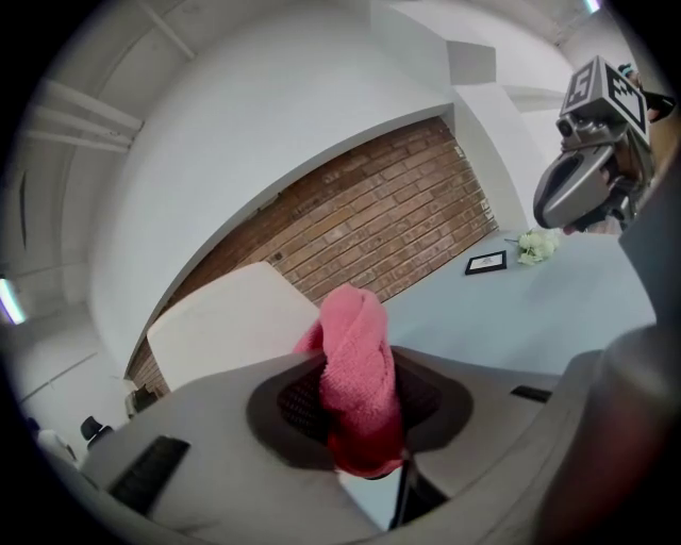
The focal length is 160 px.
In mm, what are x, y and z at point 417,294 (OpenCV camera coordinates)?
(273, 103, 614)

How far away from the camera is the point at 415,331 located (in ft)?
1.437

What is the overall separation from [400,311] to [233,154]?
0.913 metres

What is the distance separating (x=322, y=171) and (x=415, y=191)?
41.5 centimetres

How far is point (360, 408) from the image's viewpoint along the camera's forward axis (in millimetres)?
78

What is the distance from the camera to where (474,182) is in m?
0.632

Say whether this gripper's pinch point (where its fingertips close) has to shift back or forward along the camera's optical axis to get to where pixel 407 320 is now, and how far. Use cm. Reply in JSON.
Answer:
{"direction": "forward", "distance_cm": 39.7}

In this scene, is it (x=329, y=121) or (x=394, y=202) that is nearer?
(x=329, y=121)

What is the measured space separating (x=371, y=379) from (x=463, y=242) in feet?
2.721

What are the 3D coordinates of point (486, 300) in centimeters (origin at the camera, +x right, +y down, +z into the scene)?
(37.4, 8.8, 35.6)

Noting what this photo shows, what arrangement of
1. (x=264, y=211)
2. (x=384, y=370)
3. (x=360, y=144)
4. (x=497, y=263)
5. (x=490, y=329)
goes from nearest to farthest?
(x=384, y=370)
(x=490, y=329)
(x=497, y=263)
(x=360, y=144)
(x=264, y=211)

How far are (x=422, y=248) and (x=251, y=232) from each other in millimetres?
788

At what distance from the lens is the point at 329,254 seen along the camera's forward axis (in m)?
0.688

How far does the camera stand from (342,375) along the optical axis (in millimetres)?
83

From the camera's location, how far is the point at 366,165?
623 mm

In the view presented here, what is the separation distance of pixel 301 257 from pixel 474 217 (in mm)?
855

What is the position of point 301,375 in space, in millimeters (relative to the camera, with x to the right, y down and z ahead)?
(-24, 54, 70)

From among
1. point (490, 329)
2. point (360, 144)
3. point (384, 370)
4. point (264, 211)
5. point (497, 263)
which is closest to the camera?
point (384, 370)

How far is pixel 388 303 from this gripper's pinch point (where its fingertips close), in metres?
0.607

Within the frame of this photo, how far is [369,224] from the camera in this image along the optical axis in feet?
2.190

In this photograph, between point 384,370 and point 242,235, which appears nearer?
point 384,370

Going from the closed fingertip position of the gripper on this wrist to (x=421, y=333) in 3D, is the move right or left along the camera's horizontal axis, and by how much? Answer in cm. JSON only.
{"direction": "right", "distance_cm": 19.6}

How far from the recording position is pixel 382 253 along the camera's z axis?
689 mm

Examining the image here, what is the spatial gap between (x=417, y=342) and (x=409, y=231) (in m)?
0.466

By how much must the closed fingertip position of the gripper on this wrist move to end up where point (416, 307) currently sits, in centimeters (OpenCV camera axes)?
(23.1, 8.4, 43.4)

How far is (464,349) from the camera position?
11.18 inches
